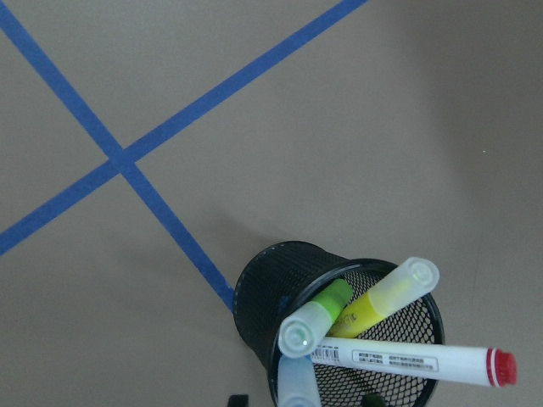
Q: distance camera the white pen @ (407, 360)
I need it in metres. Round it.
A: 0.19 m
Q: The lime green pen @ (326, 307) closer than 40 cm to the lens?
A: Yep
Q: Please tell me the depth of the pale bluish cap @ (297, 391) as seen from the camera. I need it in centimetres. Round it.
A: 15 cm
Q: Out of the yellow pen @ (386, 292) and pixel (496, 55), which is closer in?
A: The yellow pen @ (386, 292)
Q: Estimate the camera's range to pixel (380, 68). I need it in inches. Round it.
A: 11 in
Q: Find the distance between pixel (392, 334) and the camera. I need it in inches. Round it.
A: 9 in
